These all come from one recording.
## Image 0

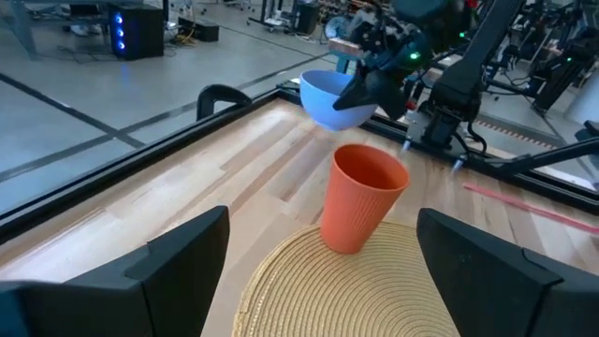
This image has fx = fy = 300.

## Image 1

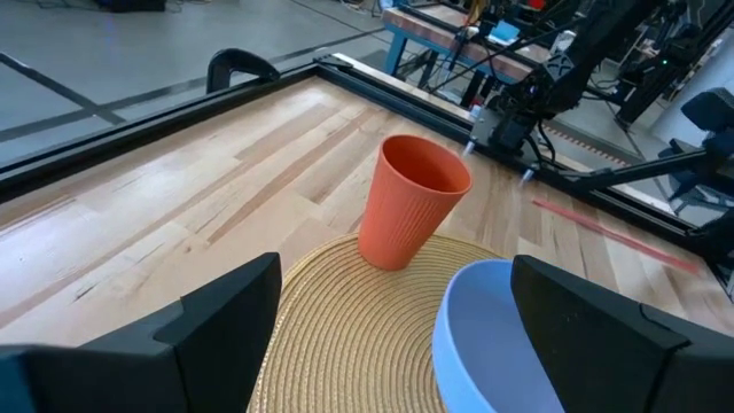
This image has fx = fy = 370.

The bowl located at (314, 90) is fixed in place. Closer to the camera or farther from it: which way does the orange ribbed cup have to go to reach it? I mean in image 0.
farther

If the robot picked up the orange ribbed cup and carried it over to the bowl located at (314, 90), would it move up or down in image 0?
up

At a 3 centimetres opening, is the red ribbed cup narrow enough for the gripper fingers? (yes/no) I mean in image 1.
no

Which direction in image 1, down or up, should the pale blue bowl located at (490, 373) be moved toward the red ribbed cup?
up

